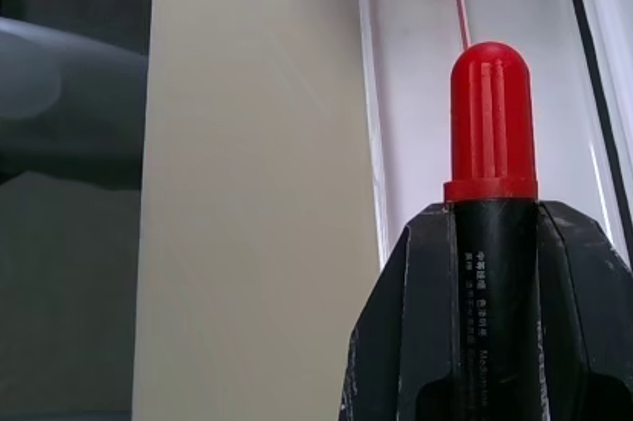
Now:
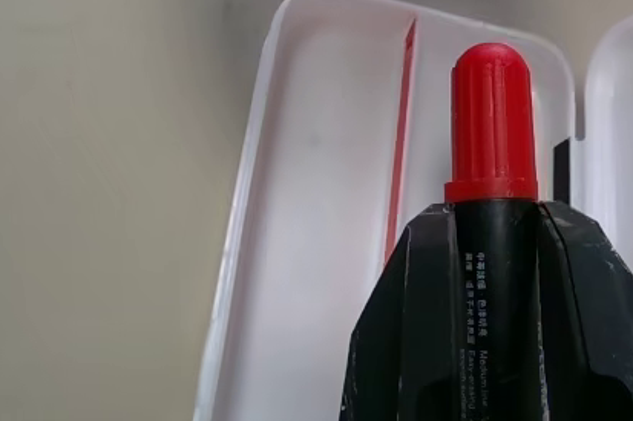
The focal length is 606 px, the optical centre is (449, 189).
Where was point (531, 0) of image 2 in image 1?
out of view
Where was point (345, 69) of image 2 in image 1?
out of view
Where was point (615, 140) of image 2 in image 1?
out of view
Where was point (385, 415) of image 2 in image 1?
on the gripper
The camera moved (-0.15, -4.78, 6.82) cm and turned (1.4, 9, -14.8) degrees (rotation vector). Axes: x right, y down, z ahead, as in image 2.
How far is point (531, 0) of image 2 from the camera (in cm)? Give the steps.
In image 1: out of view, so can't triangulate
Depth by eye ≈ 18.5 cm
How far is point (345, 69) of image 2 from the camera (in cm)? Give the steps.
In image 1: out of view, so can't triangulate
Depth by eye ≈ 16.0 cm
